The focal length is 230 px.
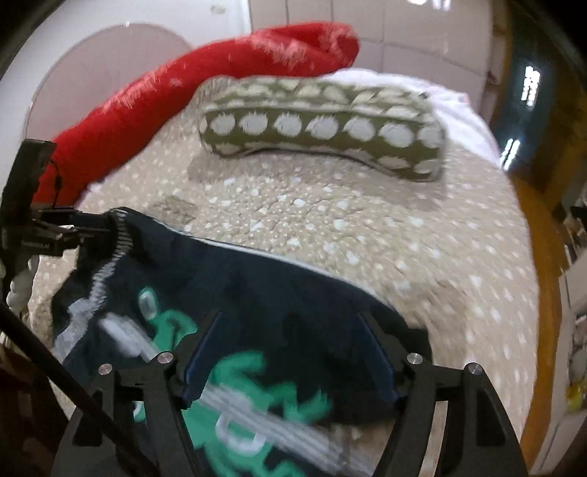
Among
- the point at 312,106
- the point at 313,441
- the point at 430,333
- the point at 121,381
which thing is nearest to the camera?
the point at 121,381

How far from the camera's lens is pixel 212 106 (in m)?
0.289

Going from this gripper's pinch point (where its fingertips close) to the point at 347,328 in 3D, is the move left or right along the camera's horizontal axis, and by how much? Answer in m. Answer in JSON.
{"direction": "right", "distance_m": 0.044}

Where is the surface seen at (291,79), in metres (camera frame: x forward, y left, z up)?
(0.357, -0.004, 0.349)

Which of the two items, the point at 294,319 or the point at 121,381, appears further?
the point at 294,319

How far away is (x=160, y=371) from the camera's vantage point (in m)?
0.063

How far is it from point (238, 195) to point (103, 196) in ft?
1.046

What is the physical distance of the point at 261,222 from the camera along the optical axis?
0.846 ft

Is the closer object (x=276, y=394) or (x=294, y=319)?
(x=276, y=394)

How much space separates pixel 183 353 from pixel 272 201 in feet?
0.751

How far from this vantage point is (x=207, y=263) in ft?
0.698

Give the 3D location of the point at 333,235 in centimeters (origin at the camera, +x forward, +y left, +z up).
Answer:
(24.0, -4.7, 1.8)

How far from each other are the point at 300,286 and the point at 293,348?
0.055 metres

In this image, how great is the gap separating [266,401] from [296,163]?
306 millimetres

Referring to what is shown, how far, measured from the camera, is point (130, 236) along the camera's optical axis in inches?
8.57

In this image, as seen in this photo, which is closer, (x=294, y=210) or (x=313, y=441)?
(x=313, y=441)

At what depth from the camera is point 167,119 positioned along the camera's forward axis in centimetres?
43.4

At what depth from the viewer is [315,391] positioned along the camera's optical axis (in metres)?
0.137

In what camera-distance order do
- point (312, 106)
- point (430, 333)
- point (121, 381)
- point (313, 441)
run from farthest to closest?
point (312, 106), point (430, 333), point (313, 441), point (121, 381)

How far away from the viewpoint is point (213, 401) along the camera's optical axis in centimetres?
13.5

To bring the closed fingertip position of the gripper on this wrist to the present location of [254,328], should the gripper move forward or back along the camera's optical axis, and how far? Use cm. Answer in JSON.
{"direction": "forward", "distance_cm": 3.5}

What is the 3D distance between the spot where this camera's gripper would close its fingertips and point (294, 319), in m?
0.046

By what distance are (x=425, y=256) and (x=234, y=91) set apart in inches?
14.92

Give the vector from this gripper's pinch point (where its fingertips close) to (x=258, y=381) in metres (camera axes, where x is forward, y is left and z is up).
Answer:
(0.008, 0.023, -0.054)

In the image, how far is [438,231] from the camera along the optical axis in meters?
0.226

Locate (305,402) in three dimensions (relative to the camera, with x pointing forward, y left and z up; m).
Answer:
(0.132, -0.011, -0.105)

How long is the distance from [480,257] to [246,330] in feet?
0.871
